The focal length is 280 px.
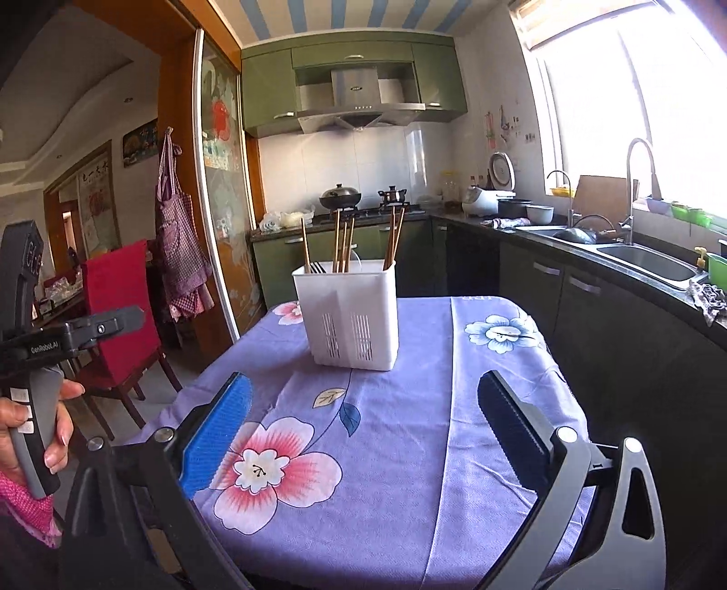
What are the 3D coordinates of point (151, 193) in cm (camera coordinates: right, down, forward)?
(-212.5, -108.4, 210.1)

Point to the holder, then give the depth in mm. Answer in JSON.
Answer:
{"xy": [352, 313], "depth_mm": 389}

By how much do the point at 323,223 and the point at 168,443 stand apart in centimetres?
193.7

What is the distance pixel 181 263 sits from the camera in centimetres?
120.2

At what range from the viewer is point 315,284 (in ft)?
1.28

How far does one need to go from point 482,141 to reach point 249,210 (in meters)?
1.89

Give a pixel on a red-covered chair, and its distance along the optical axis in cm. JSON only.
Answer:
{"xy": [120, 299], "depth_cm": 91.3}

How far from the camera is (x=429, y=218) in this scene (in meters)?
1.88

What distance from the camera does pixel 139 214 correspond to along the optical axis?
2.14 m

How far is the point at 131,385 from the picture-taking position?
37.90 inches

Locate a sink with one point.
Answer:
[645, 263]

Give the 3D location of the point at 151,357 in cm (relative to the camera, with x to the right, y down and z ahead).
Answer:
(-111.3, 30.8, 115.3)

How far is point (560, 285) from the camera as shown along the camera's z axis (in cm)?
72.1

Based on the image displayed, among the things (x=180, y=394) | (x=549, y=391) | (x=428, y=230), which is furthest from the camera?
(x=428, y=230)

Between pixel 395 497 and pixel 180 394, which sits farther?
pixel 180 394

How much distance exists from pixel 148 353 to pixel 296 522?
1.41 meters

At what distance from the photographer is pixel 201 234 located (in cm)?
123.3

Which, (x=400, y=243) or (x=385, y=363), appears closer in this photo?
(x=385, y=363)

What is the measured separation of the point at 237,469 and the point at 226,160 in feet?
5.83

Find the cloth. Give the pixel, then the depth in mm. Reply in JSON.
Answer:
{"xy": [409, 454], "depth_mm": 268}

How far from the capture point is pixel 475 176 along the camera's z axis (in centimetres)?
188.8
